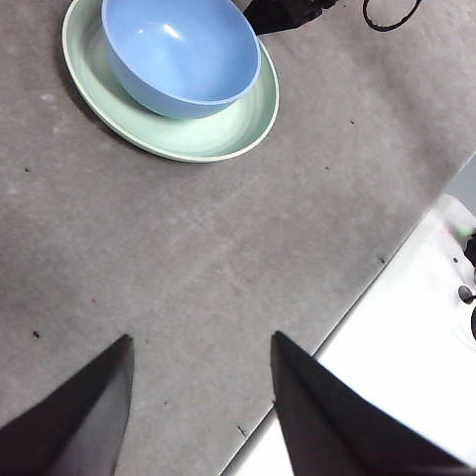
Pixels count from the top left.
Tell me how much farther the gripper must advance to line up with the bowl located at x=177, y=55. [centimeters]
35.9 cm ahead.
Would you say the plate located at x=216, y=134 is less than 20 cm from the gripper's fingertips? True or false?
False
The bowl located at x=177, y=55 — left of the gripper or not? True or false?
True
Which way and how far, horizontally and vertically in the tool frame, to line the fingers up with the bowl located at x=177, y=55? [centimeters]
It's 2.7 cm left and 8.4 cm up in the gripper's frame.
